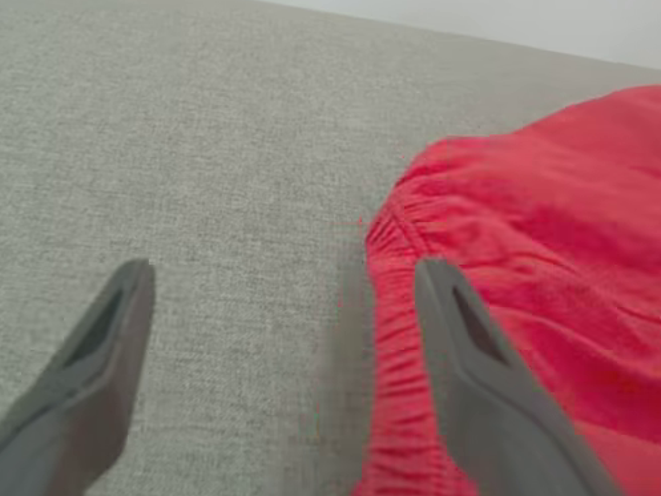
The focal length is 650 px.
Q1. Could you estimate how far the spot at 156,45 is from the camera?
A. 121 millimeters
B. 75 millimeters
C. 198 millimeters
D. 323 millimeters
A1. D

Q2. Camera-to-spot at 660,338 range?
A. 185 millimeters
B. 117 millimeters
C. 74 millimeters
A2. A

Q3. Please compute the straight-line distance between the spot at 63,170 and the spot at 230,79.
A. 381 millimeters
B. 107 millimeters
C. 202 millimeters
D. 57 millimeters
A3. B

Q4. Please report how much more distance separates the camera from the spot at 200,72 than from the spot at 648,350.
A. 125 millimeters
B. 263 millimeters
A4. A

